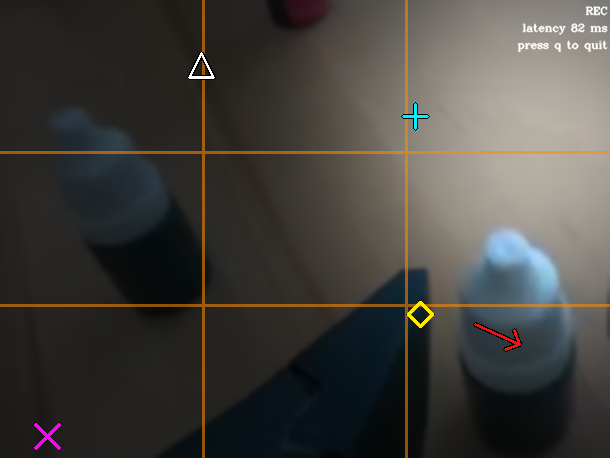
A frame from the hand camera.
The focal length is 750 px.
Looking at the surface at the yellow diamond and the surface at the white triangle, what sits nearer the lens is the surface at the yellow diamond.
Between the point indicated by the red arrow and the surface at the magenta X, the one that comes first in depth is the point indicated by the red arrow.
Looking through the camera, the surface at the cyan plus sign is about 7.4 in away.
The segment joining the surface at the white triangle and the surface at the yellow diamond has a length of 6.0 in.
